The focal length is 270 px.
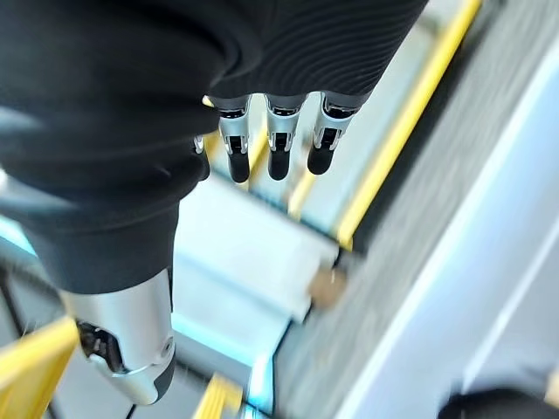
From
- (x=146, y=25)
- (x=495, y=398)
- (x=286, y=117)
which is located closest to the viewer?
(x=146, y=25)

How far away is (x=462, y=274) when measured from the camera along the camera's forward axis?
27.1cm

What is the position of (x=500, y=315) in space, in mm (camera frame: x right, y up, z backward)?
(227, -90, -268)

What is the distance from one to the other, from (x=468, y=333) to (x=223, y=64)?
13.27 inches

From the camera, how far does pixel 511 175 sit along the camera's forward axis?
0.834 feet

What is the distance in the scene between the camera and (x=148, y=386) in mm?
91

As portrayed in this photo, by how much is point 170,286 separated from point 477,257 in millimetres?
298

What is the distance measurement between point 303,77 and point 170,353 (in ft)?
0.30

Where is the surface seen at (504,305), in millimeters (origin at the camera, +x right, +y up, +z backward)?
(230, -80, -266)

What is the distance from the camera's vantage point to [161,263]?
6.8cm

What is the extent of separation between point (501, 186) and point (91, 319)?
0.33 m

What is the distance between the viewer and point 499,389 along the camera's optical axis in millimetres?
242

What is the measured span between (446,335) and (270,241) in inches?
43.94

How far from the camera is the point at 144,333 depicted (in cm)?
7.8

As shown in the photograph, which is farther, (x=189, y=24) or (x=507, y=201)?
(x=507, y=201)

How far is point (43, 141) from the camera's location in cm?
4.0

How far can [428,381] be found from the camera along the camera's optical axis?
288 millimetres

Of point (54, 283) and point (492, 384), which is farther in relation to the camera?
point (492, 384)

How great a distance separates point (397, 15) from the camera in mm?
57

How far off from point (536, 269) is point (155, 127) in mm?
349

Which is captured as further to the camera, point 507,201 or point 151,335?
point 507,201

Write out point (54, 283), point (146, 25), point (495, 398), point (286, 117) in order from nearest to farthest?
point (146, 25) → point (54, 283) → point (286, 117) → point (495, 398)

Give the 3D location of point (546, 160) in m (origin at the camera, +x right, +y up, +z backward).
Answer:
(0.253, 0.057, -0.247)
